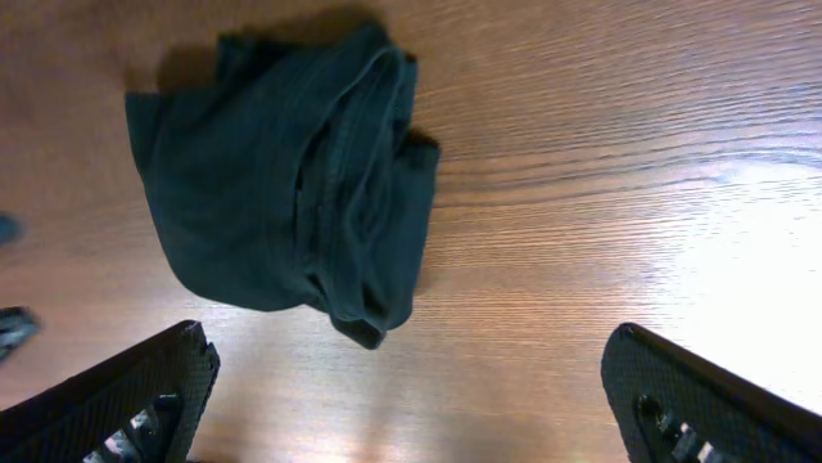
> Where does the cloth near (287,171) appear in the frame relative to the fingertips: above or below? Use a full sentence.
In the frame, the cloth near (287,171) is above the fingertips.
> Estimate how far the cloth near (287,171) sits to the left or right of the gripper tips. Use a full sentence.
The arm's lateral step to align the jaws with the cloth near (287,171) is 6.3 centimeters to the left.
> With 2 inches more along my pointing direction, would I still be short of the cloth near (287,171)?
Yes
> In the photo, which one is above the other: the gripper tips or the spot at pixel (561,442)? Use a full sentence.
In the photo, the gripper tips are above the spot at pixel (561,442).
